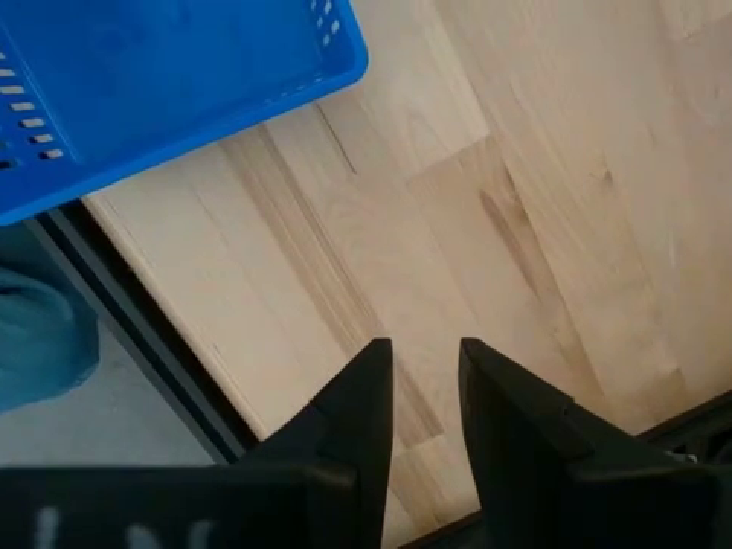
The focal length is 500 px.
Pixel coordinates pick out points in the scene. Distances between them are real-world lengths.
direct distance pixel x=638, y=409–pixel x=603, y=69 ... 19.2 centimeters
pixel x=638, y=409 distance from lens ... 28.4 centimeters
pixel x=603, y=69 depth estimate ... 22.7 centimeters
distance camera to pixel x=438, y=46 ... 22.2 centimeters
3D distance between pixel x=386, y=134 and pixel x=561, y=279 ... 11.9 centimeters
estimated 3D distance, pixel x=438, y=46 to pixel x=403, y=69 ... 1.9 centimeters
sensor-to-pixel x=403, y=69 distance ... 22.5 centimeters
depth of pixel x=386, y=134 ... 23.3 centimeters
